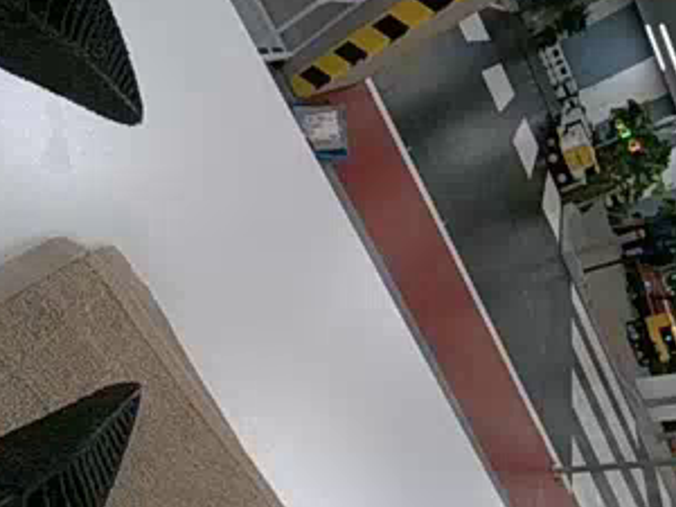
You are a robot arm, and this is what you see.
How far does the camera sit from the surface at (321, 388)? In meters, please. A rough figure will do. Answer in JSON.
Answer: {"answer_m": 0.4}
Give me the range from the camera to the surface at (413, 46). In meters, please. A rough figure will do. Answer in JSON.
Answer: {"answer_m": 2.3}
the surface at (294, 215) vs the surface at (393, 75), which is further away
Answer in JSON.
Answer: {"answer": "surface at (393, 75)"}
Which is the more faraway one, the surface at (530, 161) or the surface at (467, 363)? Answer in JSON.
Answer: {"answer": "surface at (530, 161)"}
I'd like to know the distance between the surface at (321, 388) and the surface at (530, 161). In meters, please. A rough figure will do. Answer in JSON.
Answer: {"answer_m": 7.1}
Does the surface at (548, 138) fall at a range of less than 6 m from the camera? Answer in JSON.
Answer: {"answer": false}
